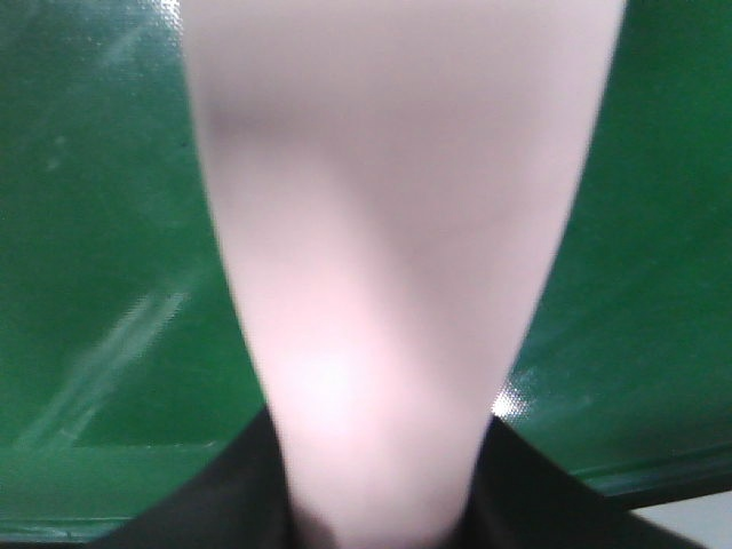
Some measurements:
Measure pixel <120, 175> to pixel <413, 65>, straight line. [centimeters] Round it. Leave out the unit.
11
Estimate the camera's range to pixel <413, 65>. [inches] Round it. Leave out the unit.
3
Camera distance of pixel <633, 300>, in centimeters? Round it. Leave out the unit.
17
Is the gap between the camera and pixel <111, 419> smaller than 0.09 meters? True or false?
false
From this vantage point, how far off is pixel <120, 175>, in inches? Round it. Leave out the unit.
6
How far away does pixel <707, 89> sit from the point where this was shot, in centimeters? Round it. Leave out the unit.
14
